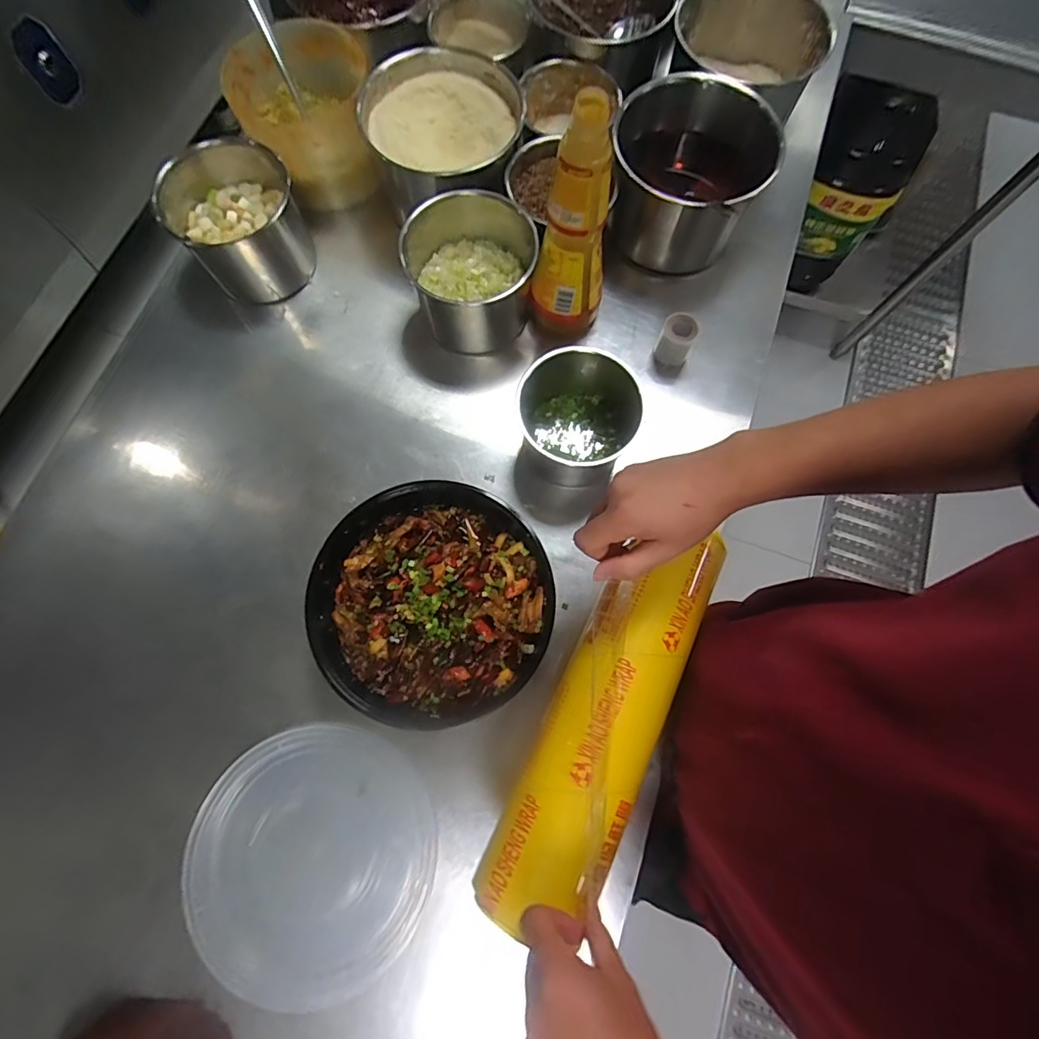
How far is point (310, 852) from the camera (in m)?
0.492
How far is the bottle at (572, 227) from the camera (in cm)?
55.0
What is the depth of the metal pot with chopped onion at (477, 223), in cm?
62.6
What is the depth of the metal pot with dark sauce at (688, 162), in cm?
66.4
